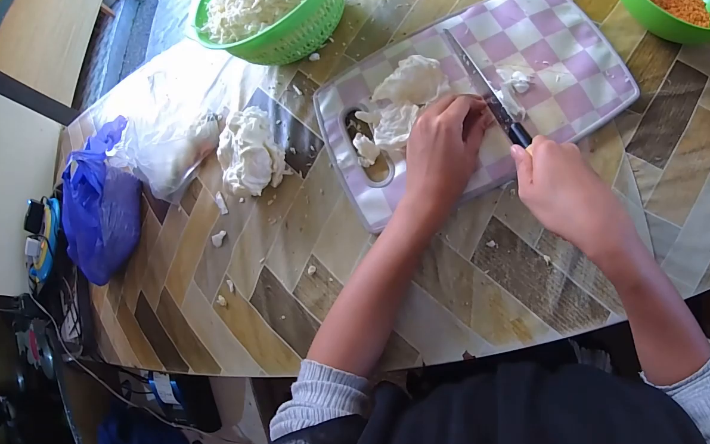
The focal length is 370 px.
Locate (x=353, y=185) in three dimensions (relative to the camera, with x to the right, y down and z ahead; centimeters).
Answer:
(-0.1, -4.1, 40.7)

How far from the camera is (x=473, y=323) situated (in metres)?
0.352

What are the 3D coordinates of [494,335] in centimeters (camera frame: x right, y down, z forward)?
(13.7, 11.7, 34.1)

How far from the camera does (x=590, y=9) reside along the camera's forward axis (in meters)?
0.343

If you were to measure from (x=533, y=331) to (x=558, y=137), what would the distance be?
0.205 m

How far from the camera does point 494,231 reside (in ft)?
1.170

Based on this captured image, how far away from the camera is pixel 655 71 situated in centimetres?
30.7

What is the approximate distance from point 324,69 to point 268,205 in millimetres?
195

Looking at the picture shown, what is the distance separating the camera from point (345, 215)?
0.421 metres

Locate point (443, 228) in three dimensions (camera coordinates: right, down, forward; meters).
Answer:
(0.092, 0.007, 0.377)

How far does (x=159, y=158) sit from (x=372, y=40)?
1.188 feet

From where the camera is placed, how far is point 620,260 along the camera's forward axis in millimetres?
212

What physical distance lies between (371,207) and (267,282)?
6.45 inches

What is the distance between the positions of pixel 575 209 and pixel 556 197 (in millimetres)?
18

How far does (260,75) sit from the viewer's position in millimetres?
513

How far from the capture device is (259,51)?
41.3 cm

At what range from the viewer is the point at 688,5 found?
262mm
